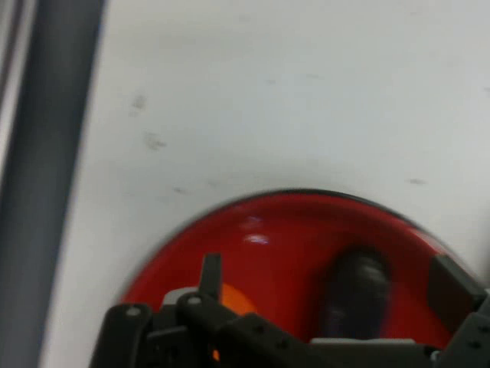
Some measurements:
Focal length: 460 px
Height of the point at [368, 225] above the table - 2.5 cm
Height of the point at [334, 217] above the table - 2.1 cm
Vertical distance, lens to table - 31.8 cm
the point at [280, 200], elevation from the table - 3.1 cm
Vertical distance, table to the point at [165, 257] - 3.6 cm
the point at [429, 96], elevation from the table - 0.0 cm
